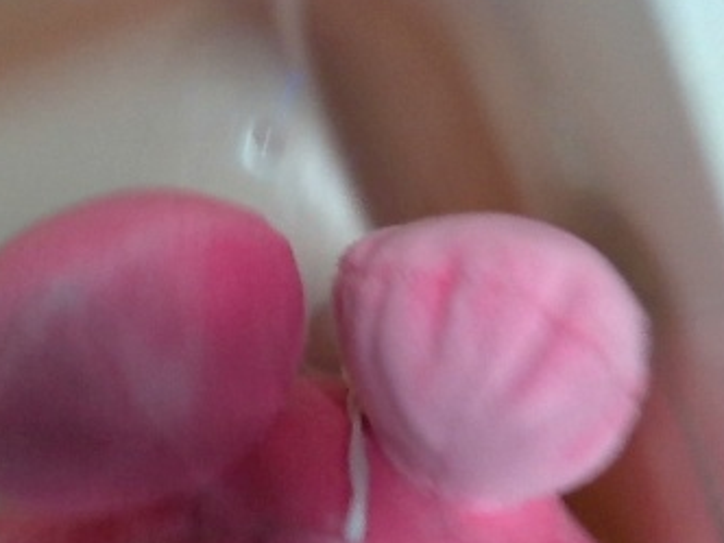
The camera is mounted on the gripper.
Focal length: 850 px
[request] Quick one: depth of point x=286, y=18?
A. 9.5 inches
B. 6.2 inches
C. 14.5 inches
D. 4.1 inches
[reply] A
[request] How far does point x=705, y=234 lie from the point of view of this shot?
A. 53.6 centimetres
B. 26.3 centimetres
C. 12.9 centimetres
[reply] B
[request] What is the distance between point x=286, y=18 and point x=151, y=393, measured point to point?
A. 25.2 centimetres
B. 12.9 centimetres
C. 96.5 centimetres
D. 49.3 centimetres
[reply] B
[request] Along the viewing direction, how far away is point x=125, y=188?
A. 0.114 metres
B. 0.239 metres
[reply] B
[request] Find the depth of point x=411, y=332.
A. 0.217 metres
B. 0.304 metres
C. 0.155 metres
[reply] C
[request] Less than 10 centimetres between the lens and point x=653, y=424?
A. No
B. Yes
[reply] A
